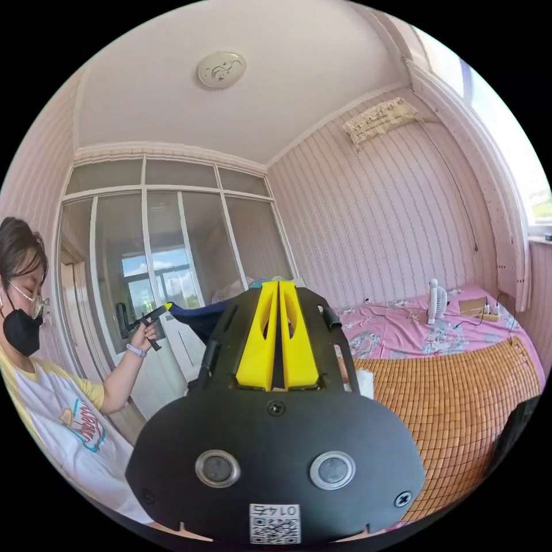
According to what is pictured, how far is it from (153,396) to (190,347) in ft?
2.25

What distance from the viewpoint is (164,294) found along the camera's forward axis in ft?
4.57

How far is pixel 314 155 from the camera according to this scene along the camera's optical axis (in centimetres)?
201.6

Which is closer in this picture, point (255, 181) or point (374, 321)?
point (374, 321)

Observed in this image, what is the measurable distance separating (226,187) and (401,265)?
2.64 metres

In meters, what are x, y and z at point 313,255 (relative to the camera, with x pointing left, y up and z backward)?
(-0.595, 0.412, -2.511)

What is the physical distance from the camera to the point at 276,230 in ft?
9.10

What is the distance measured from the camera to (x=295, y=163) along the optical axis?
2286 mm

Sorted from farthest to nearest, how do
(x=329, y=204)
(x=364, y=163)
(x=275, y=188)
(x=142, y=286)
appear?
(x=275, y=188) > (x=329, y=204) > (x=364, y=163) > (x=142, y=286)

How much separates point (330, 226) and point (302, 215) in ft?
1.76

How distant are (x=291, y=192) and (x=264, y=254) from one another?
1.16 m

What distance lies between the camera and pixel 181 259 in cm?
158.3

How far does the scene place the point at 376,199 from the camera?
1.65 meters

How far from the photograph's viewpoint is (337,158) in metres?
1.80

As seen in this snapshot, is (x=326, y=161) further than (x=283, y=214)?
No

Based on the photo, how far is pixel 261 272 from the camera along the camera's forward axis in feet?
8.01

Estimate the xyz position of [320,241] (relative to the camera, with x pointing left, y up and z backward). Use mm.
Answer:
(-677, 607, -2376)

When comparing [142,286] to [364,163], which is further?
[364,163]

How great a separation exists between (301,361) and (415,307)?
1918mm

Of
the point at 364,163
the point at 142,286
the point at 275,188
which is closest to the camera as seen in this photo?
the point at 142,286

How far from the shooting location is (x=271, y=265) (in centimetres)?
260.7

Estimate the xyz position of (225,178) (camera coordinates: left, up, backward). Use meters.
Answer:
(0.788, 1.588, -2.149)

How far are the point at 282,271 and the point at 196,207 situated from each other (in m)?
1.66
